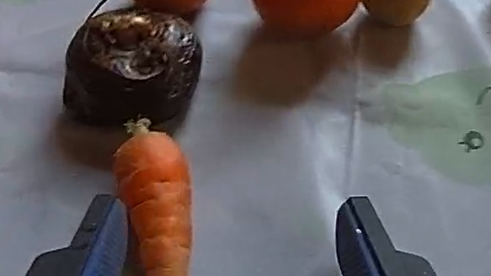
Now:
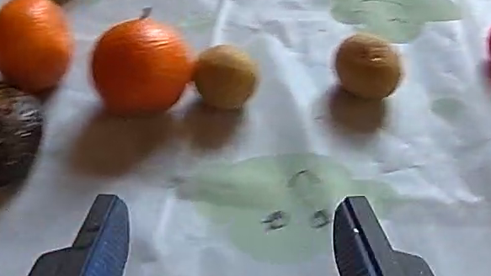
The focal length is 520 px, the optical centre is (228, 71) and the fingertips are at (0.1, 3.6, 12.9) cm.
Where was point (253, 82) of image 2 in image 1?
out of view
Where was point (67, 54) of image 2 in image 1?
out of view
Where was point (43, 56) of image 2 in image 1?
out of view
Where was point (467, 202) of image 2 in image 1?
out of view
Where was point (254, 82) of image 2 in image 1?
out of view
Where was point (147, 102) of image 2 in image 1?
[320, 19]
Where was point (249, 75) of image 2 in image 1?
out of view
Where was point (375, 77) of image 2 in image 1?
out of view
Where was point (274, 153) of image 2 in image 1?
[456, 70]
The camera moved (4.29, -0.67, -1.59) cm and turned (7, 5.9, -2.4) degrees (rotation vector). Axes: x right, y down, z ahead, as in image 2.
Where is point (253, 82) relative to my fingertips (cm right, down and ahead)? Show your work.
Match in image 1: out of view, so can't triangulate
Depth by eye ≈ 19.4 cm
Right of the camera = (x - centre x) × depth / focal length = (253 - 228) × 19.4 / 520 = 0.9 cm
Down from the camera = (y - centre y) × depth / focal length = (82 - 71) × 19.4 / 520 = 0.4 cm
From the fingertips = (right, down, depth) - fingertips = (0.9, 0.4, 19.4) - (0.1, 3.6, 12.9) = (0.8, -3.2, 6.5) cm
Would the fingertips close on that exact spot? no
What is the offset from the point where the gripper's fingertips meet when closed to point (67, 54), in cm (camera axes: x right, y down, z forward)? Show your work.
Match in image 1: out of view, so can't triangulate
Depth by eye ≈ 21.0 cm
Right of the camera ≈ -6.7 cm
Down from the camera ≈ -0.7 cm
From the fingertips = (right, down, depth) - fingertips = (-6.7, -0.7, 21.0) - (0.1, 3.6, 12.9) = (-6.8, -4.3, 8.1) cm
Would the fingertips close on that exact spot? no
